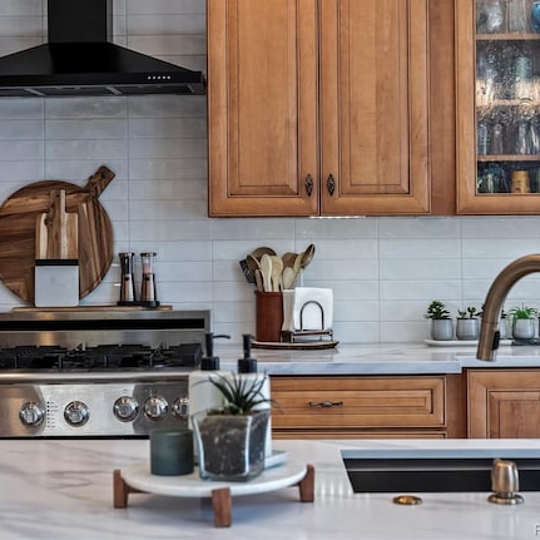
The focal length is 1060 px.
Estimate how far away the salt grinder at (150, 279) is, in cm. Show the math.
Endpoints: (149, 252), (149, 306)
Actual size ≈ 21.1 cm
Size in pixels = 306 − 252 = 54 px
Depth = focal length × actual size / size in pixels = 1060 × 21.1 / 54 = 414.2 cm
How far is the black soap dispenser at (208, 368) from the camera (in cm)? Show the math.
Endpoints: (207, 333), (192, 426)
Actual size ≈ 15.6 cm
Size in pixels = √((207 − 192)² + (426 − 333)²) = 94 px
Depth = focal length × actual size / size in pixels = 1060 × 15.6 / 94 = 175.9 cm
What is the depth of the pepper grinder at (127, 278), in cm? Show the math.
Endpoints: (127, 251), (127, 305)
Actual size ≈ 20.9 cm
Size in pixels = 305 − 251 = 54 px
Depth = focal length × actual size / size in pixels = 1060 × 20.9 / 54 = 410.3 cm
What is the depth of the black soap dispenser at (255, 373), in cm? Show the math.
Endpoints: (243, 334), (269, 461)
Actual size ≈ 21.5 cm
Size in pixels = √((269 − 243)² + (461 − 334)²) = 130 px
Depth = focal length × actual size / size in pixels = 1060 × 21.5 / 130 = 175.3 cm
